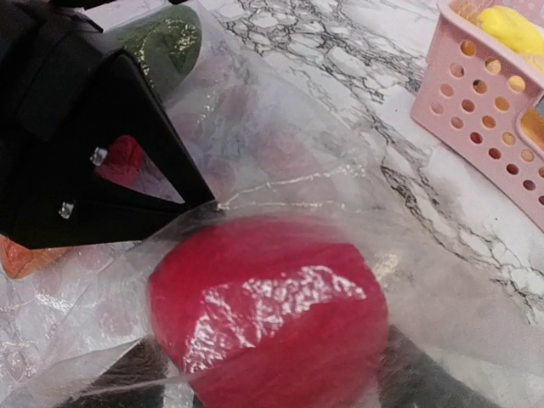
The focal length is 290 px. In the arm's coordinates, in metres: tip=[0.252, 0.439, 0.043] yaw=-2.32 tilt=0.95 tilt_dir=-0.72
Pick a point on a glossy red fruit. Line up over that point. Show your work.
Glossy red fruit: at (270, 313)
Where the gripper would land: (272, 348)
Offset right in the image ≈ 0.000 m
Offset up in the image ≈ 0.011 m
Image right, in the arm's axes = (cos(yaw), sin(yaw)) = (cos(-2.32), sin(-2.32)) = (-0.681, -0.732)
Image up, in the arm's axes = (-sin(yaw), cos(yaw)) = (0.732, -0.681)
Move = offset right * image right + offset up * image up = 0.000 * (-0.681, -0.732) + 0.011 * (0.732, -0.681) = (0.008, -0.007) m
New position = tip + move = (0.252, 0.439) + (0.008, -0.007) = (0.260, 0.432) m
Length of the move = sqrt(0.008^2 + (-0.007)^2) = 0.011 m
Lined up already (within 0.02 m)? 0.011 < 0.02, so yes
